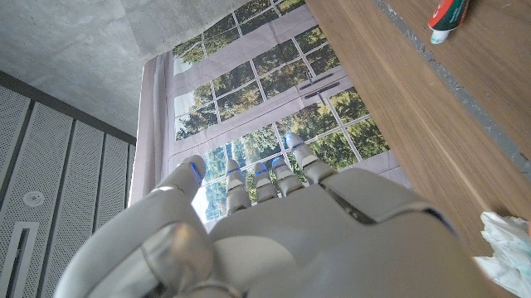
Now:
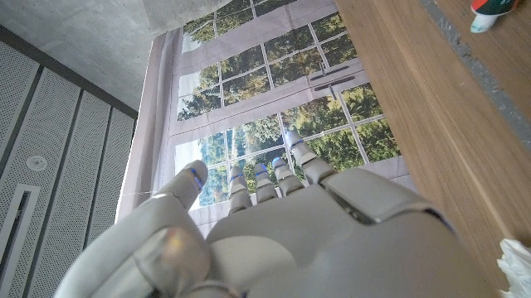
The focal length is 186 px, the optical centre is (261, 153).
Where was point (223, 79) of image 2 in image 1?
[217, 96]
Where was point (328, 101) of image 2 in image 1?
[319, 107]
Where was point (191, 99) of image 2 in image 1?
[187, 118]
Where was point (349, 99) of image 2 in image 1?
[337, 103]
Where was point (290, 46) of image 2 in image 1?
[277, 60]
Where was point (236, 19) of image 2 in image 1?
[224, 39]
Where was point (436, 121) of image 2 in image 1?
[415, 116]
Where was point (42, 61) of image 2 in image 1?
[33, 96]
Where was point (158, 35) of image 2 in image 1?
[149, 60]
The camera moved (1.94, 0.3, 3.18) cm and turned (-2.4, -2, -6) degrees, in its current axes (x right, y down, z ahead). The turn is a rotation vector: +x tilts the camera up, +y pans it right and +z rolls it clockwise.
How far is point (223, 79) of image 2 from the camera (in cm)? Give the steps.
Match in image 1: (217, 96)
Lens distortion: small, but non-square pixels can throw off triangulation
Depth by eye ≈ 75.6 cm
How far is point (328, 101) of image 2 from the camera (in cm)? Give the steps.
Match in image 1: (319, 107)
Lens distortion: small
Corrected for the turn = (319, 107) rotated by (2.4, 2, 6) degrees = (332, 105)
Disparity in x = 332 − 328 = 4 px, too small to triangulate
Depth by eye ≈ 58.8 cm
